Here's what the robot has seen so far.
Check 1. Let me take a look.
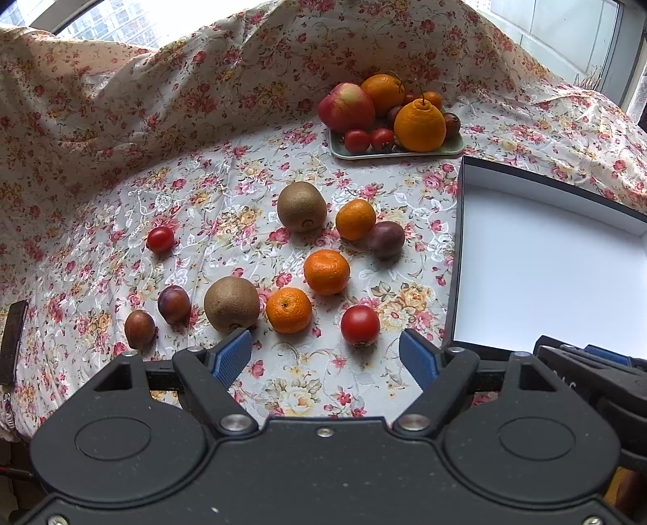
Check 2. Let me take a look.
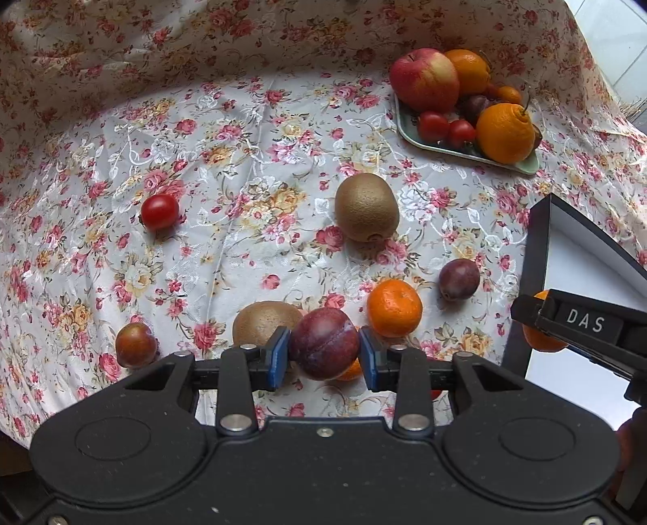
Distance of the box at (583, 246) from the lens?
261 mm.
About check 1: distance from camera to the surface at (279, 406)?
236 mm.
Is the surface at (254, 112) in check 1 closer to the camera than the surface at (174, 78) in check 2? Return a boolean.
False
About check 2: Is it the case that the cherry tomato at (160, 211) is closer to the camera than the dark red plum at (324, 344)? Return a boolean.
False
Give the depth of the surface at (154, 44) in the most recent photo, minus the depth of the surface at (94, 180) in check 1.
-190 mm.
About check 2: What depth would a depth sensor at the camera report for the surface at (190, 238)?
245 mm.
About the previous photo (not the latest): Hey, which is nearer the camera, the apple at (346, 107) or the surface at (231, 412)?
The surface at (231, 412).
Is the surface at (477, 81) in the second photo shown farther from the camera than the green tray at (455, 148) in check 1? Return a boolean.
False
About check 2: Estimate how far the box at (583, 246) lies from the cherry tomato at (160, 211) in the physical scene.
447 mm.
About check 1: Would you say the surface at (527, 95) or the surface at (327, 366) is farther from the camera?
The surface at (527, 95).
